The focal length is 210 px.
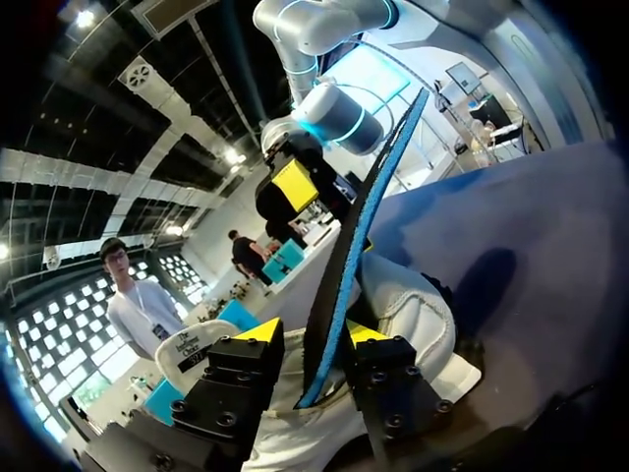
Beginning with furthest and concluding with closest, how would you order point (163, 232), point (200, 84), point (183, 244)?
point (183, 244)
point (163, 232)
point (200, 84)

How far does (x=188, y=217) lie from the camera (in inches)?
257.35

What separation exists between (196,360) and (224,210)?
288.74 inches

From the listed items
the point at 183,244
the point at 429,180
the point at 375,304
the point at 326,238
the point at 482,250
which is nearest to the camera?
the point at 375,304

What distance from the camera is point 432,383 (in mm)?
92

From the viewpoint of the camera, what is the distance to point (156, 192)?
14.289ft

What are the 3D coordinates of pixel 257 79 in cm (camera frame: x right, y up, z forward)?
(-138.1, 405.8, 392.0)

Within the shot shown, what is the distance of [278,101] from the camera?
17.351 ft

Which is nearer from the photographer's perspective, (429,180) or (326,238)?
(326,238)

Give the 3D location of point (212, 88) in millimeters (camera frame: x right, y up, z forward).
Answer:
(-2261, 3447, 3336)

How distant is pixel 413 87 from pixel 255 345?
342.3cm

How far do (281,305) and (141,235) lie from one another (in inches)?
282.63

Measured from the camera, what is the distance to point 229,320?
515 mm

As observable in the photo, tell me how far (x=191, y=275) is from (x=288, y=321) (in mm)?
7628

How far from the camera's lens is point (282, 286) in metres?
1.442

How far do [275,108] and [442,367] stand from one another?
22.918 ft

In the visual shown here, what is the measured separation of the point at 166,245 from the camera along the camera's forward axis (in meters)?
6.434

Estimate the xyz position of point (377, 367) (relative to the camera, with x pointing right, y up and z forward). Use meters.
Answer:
(0.026, -0.050, 0.069)

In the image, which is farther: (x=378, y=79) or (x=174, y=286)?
(x=174, y=286)

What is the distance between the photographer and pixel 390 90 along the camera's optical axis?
149.7cm

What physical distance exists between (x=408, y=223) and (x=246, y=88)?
552.1cm

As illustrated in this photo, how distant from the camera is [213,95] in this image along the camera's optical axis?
3566 mm

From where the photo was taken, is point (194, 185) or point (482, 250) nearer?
point (482, 250)
